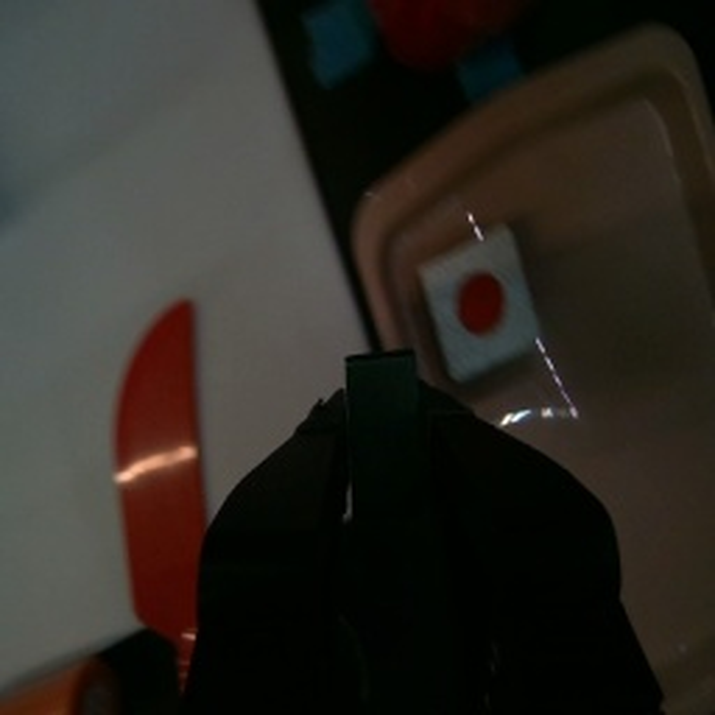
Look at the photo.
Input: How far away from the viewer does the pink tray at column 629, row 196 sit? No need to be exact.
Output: Approx. 0.18 m
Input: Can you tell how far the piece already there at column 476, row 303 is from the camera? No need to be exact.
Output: Approx. 0.18 m
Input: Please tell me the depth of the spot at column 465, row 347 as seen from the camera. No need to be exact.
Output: Approx. 0.18 m
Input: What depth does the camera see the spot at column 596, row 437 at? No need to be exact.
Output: Approx. 0.19 m
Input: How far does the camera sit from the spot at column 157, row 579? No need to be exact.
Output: Approx. 0.20 m
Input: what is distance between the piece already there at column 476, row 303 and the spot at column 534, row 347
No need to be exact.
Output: Approx. 0.03 m
